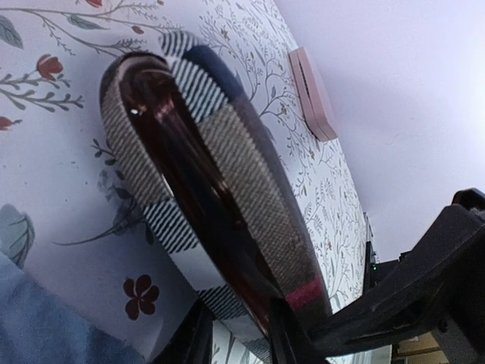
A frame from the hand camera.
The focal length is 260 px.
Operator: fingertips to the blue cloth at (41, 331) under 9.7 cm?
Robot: Yep.
